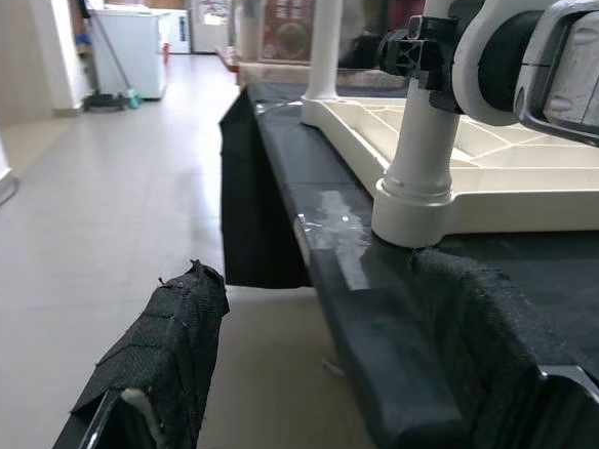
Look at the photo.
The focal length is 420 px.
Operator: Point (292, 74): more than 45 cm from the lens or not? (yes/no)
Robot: yes
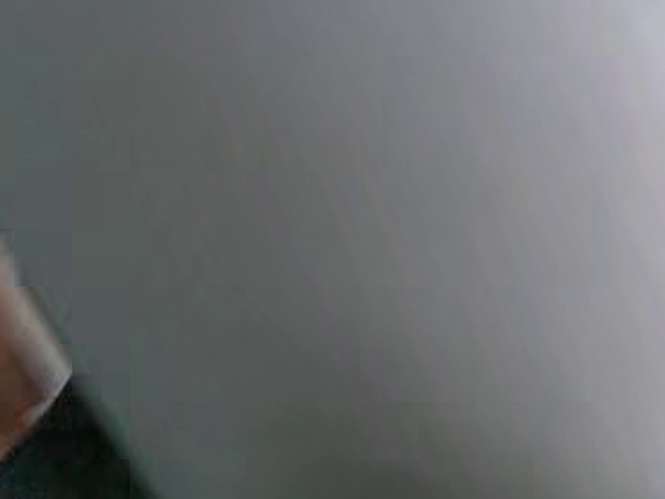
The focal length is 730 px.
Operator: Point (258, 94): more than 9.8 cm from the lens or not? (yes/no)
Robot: no
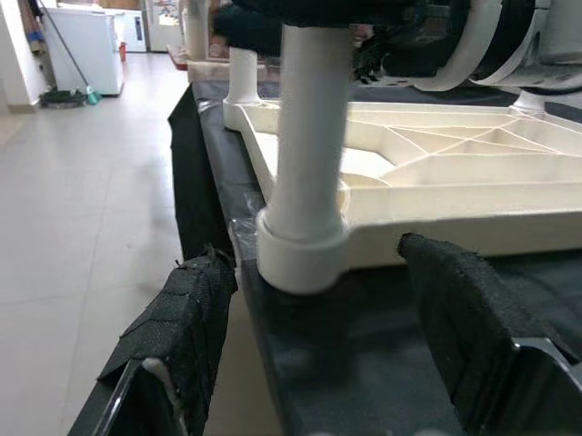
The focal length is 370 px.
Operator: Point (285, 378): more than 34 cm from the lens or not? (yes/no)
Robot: no
